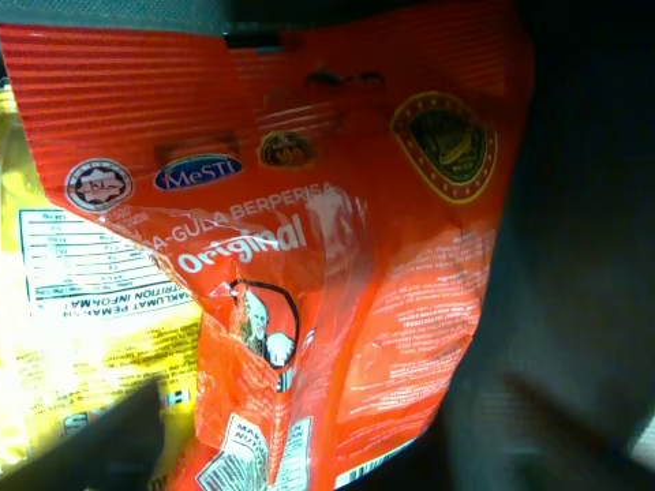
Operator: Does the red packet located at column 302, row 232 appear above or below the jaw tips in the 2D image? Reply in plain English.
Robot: The red packet located at column 302, row 232 appears above the jaw tips in the 2D image.
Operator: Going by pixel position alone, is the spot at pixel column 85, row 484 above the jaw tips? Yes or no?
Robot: No.
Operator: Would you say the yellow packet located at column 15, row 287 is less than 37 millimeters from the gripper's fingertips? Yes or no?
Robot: no
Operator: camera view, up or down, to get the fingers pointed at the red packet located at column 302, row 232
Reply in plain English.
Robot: That's a move up.
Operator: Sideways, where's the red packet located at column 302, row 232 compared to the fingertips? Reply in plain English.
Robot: I'd say 4 millimeters to the left.
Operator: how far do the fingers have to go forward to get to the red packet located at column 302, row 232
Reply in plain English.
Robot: 6 millimeters in the pointing direction.
